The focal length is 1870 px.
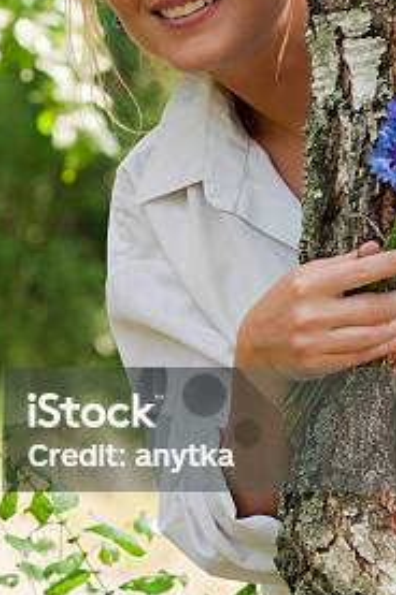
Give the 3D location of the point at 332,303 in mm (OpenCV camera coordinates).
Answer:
(126, 6, 1755)

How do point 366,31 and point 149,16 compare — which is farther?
point 149,16

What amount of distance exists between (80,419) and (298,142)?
445mm

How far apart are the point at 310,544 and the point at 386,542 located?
0.08m

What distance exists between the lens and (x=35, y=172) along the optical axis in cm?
1165

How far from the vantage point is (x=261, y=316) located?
6.01 feet

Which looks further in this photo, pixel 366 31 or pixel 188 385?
pixel 188 385

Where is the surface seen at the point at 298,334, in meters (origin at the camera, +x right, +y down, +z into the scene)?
(0.09, 0.03, 1.77)

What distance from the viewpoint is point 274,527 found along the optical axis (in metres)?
2.07

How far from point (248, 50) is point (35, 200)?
31.6 feet

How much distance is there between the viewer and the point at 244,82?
2.34 meters

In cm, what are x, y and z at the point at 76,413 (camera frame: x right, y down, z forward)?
(-16, 15, 242)

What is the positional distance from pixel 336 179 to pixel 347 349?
175 mm

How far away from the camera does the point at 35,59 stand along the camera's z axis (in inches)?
184

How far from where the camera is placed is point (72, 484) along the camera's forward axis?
2872mm

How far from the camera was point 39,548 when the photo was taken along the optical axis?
270 cm

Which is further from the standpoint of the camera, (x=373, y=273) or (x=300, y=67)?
(x=300, y=67)

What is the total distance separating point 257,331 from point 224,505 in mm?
320

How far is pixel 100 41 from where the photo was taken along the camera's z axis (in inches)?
105

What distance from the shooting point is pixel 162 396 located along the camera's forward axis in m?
2.20

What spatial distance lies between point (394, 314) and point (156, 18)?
702 millimetres
